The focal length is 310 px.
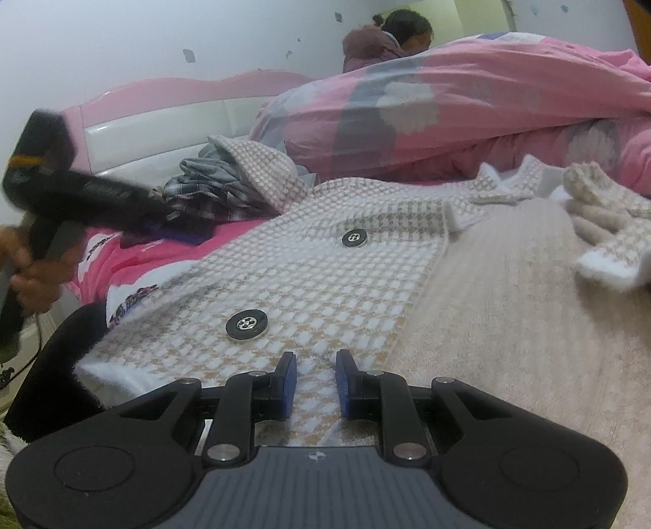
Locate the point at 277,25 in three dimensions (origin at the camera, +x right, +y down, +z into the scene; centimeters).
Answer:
(-25.9, -137.5, 144.5)

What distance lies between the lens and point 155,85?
1.063m

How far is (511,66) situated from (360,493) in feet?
2.094

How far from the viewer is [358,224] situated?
0.340m

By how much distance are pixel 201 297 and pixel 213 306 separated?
0.076 feet

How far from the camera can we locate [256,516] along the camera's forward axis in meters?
0.039

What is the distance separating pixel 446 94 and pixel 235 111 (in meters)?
1.083

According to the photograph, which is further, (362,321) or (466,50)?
(466,50)

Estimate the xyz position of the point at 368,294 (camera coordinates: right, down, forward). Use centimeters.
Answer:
(2.8, 1.9, 20.6)

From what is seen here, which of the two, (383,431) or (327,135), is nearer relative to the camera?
(383,431)

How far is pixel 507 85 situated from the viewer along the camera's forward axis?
445 mm

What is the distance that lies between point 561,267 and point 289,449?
18.7cm

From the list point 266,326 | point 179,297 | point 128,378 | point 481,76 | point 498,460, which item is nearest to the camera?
point 498,460

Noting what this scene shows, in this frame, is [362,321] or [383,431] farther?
[362,321]

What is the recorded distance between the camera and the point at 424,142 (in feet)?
1.950

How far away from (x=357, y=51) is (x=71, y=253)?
1.086 m

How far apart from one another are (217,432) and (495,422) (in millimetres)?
65

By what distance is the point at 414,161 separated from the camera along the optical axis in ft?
2.156

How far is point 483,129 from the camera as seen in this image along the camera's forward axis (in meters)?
0.527

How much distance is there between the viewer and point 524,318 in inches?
5.61

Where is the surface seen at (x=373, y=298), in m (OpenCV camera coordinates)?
(0.030, 0.021, 0.198)

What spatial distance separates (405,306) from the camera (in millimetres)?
184

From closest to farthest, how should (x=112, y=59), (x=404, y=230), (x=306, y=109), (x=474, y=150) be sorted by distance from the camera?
(x=404, y=230), (x=474, y=150), (x=306, y=109), (x=112, y=59)
